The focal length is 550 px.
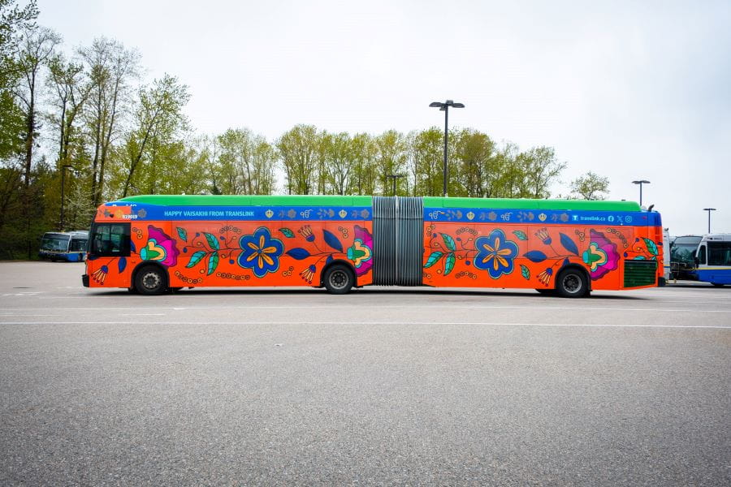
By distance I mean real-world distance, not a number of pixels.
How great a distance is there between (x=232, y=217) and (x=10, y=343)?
33.4ft

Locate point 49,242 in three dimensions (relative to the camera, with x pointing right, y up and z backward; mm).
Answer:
(-27635, 106, -48000)

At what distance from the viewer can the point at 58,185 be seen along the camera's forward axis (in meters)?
51.3

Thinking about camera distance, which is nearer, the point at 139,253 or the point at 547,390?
the point at 547,390

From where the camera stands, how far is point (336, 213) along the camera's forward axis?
58.4 ft

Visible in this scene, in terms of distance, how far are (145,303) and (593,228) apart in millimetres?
13658

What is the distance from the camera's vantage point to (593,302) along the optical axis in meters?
15.9

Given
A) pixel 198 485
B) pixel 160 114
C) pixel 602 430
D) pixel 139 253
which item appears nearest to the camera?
pixel 198 485

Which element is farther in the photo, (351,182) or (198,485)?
(351,182)

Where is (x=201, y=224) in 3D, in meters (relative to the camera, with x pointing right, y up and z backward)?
(-5.21, 0.60, -17.39)

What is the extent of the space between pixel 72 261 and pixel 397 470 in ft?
171

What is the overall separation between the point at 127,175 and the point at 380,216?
33752 mm

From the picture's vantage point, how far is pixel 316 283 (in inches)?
692

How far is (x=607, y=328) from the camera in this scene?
9.75 metres

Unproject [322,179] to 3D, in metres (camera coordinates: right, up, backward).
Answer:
(-3.94, 5.89, -50.78)

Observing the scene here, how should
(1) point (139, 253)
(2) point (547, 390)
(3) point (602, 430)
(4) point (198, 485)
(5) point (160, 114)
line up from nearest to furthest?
1. (4) point (198, 485)
2. (3) point (602, 430)
3. (2) point (547, 390)
4. (1) point (139, 253)
5. (5) point (160, 114)

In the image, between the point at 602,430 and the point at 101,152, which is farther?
the point at 101,152

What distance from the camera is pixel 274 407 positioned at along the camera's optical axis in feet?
15.2

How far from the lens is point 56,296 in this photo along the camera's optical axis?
16031 millimetres

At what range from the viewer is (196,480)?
127 inches

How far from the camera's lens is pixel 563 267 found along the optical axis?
1769 centimetres

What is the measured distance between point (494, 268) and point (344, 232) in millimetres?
4936

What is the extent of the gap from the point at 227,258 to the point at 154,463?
14.2 m
